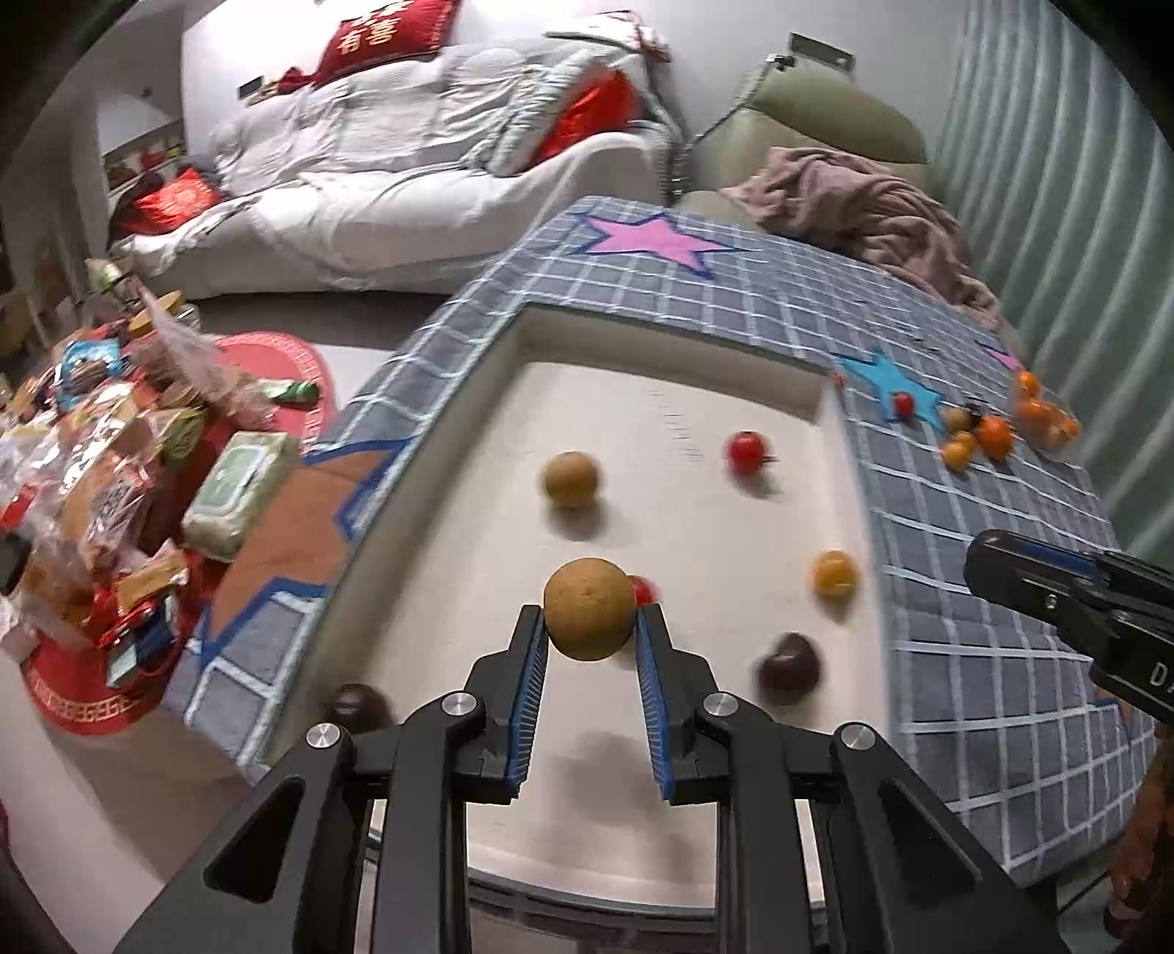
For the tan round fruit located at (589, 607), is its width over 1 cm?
yes
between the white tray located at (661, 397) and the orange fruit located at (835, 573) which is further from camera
the white tray
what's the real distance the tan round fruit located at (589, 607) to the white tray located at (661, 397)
roughly 18.9 cm
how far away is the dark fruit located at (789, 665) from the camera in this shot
roughly 14.8 cm
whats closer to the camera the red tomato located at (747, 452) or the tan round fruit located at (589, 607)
the tan round fruit
